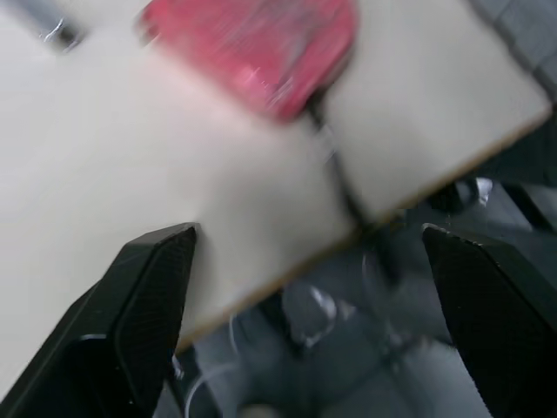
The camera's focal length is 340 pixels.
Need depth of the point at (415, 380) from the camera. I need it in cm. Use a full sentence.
In camera coordinates, the point at (415, 380) has a depth of 83.0 cm.
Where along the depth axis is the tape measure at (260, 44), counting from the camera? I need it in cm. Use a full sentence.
Seen from the camera, the tape measure at (260, 44) lies at a depth of 10.4 cm.
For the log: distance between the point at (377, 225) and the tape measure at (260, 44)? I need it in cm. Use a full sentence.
The vector from the point at (377, 225) to the tape measure at (260, 44) has a length of 6.6 cm.
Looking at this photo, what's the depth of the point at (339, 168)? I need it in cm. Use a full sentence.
The z-distance from the camera to the point at (339, 168) is 10.8 cm.
